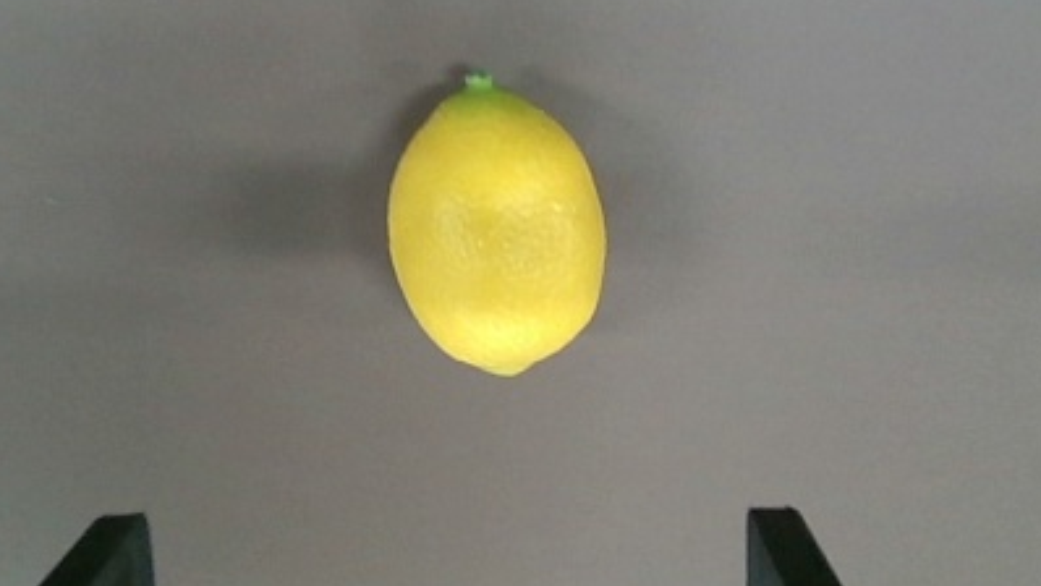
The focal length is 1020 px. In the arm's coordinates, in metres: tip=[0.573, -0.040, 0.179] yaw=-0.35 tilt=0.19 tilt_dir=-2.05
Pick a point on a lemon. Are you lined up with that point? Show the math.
Lemon: pixel (498, 228)
Going straight down, the gripper lands at: (484, 243)
Offset right in the image ≈ 0.004 m
Offset up in the image ≈ 0.005 m
Image right, in the arm's axes = (cos(yaw), sin(yaw)) = (cos(-0.35), sin(-0.35)) = (0.939, -0.343)
Image up, in the arm's axes = (-sin(yaw), cos(yaw)) = (0.343, 0.939)
Move = offset right × image right + offset up × image up = 0.004 × (0.939, -0.343) + 0.005 × (0.343, 0.939) = (0.005, 0.003) m
Target = tip + move = (0.573, -0.040) + (0.005, 0.003) = (0.578, -0.037) m
Distance to move = √(0.005² + 0.003²) = 0.006 m
Lined up (within 0.02 m)? 0.006 < 0.02, so yes
